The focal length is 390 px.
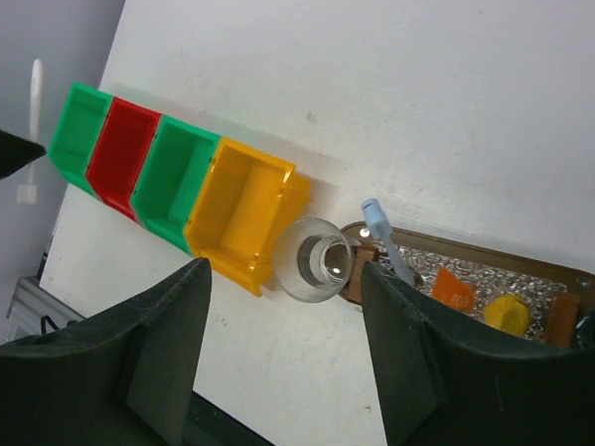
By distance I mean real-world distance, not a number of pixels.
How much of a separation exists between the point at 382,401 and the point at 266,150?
49.6 centimetres

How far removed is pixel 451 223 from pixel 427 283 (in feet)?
0.378

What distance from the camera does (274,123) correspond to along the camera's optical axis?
1.898 ft

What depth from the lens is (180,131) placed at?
596 millimetres

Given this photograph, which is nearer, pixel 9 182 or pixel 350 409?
pixel 350 409

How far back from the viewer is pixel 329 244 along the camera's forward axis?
0.480 m

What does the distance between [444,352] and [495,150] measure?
43.6 cm

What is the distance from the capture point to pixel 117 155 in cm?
66.1

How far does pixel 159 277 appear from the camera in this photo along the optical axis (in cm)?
64.4

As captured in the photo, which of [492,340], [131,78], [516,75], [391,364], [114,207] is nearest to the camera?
[492,340]

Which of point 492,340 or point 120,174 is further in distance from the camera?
point 120,174

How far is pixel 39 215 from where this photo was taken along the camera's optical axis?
0.799m

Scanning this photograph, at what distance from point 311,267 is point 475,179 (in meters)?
0.215

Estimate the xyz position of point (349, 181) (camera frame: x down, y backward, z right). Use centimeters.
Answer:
(-5.5, -51.8, 6.8)

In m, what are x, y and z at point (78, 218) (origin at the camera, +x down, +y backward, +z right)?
(-0.010, -0.754, -0.428)

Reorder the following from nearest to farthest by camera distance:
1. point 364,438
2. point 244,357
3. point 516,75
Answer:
point 516,75
point 364,438
point 244,357

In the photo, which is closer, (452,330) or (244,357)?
(452,330)

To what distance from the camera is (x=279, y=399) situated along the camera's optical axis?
527 millimetres

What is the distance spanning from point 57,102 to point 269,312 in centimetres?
60.7

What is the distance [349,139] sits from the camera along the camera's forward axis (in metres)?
0.525

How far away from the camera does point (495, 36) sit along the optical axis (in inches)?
18.05

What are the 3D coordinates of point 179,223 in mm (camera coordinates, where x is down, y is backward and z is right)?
(0, -633, -192)

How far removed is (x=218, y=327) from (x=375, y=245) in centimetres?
30.3
